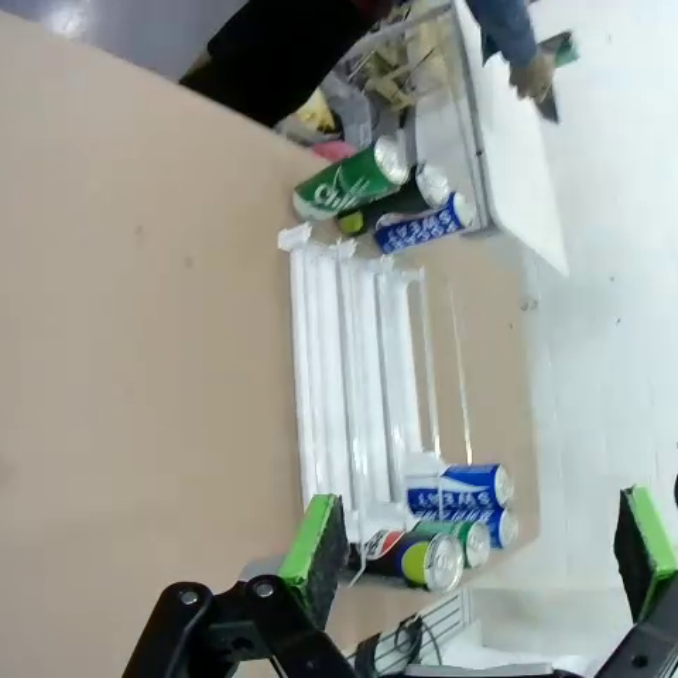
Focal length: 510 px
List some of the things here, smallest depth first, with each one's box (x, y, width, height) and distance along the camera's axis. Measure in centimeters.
- green soda can: [292, 137, 118, 83], 49.3 cm
- green soda can: [412, 520, 80, 48], 50.0 cm
- black soda can: [338, 162, 113, 74], 55.9 cm
- blue soda can: [412, 509, 106, 40], 55.9 cm
- blue soda can: [405, 463, 109, 48], 56.9 cm
- blue soda can: [373, 191, 103, 63], 67.2 cm

